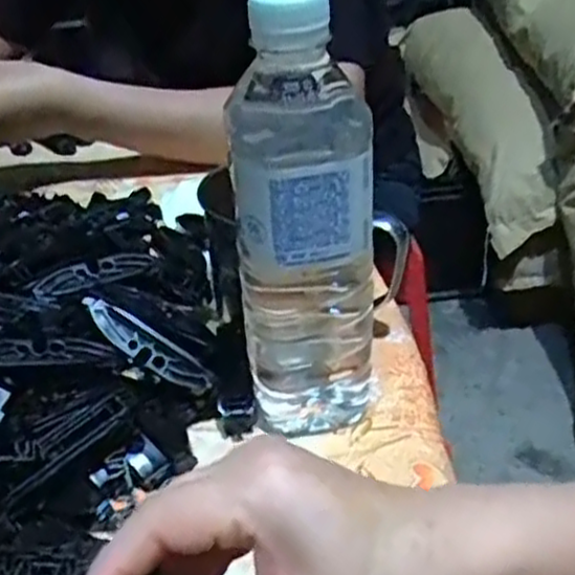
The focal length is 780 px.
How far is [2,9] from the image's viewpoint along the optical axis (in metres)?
0.910

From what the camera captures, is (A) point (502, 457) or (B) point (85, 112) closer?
(B) point (85, 112)

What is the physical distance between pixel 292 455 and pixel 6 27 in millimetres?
843

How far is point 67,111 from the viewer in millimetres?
624

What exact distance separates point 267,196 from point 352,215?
38mm

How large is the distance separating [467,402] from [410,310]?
0.473 meters

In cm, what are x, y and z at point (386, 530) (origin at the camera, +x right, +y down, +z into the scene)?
(3.0, 7.3, 23.1)

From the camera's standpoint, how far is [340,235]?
0.337m

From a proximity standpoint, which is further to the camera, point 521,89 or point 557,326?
point 557,326

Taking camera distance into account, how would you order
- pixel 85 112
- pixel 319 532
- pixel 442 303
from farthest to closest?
pixel 442 303 > pixel 85 112 > pixel 319 532

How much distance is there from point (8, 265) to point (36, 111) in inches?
9.02

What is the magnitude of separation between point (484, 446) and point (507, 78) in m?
0.733

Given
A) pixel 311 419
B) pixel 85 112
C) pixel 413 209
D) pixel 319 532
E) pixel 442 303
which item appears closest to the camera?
pixel 319 532

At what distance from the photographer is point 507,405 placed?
1544mm

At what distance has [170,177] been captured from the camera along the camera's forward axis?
65.8cm

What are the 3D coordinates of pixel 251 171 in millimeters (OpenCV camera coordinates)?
(-15, -48, 320)

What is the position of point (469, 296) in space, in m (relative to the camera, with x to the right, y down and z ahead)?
(0.433, 0.023, 1.841)

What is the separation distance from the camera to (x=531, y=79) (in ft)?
5.284

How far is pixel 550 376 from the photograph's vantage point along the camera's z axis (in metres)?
1.551

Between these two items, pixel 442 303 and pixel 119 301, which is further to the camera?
pixel 442 303

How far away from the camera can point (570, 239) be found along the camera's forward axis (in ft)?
4.984

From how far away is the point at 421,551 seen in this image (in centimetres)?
22.9

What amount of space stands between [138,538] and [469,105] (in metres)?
1.507
